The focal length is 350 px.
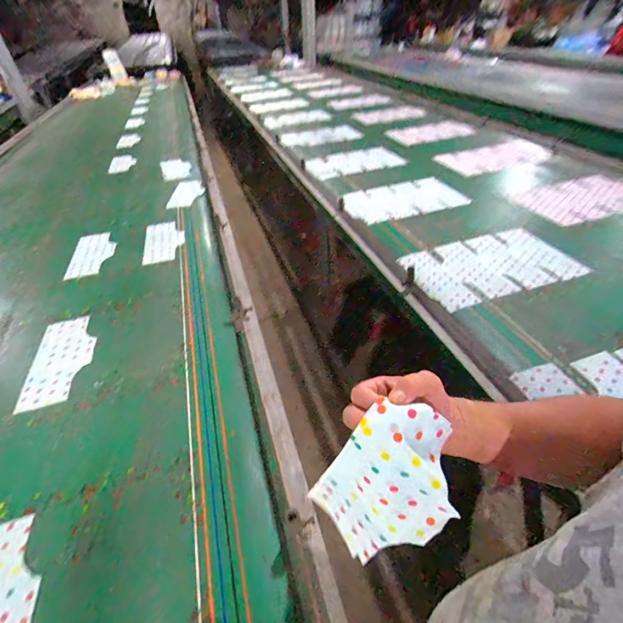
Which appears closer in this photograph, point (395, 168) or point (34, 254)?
point (34, 254)

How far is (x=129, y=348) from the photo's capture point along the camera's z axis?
0.890m

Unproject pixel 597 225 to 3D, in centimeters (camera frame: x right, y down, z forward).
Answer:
(102.6, -30.8, 125.2)

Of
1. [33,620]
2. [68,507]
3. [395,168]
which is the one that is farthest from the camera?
[395,168]

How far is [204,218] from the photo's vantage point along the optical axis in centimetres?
149.0

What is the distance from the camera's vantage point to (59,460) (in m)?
0.663

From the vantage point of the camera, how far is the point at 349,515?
1.513 ft

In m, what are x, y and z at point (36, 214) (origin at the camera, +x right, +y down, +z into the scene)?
(-1.396, -0.494, 1.771)

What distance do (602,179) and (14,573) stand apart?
2.119 meters

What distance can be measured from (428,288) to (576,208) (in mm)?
762

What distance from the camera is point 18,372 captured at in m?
0.916

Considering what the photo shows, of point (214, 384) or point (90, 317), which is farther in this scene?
point (90, 317)

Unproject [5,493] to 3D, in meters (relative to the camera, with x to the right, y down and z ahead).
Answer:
(-0.546, 0.325, 0.622)

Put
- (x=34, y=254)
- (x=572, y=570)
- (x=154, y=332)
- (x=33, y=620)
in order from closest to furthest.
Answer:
(x=572, y=570), (x=33, y=620), (x=154, y=332), (x=34, y=254)

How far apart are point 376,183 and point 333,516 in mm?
1832

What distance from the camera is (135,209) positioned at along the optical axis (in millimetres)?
1819

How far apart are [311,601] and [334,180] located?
1613 mm

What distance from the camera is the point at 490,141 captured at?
2062 mm

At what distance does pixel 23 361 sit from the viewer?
945mm

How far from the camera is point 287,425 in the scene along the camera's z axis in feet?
2.251

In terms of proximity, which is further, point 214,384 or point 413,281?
point 413,281

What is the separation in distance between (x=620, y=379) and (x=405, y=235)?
0.768m

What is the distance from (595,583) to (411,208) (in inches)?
54.18
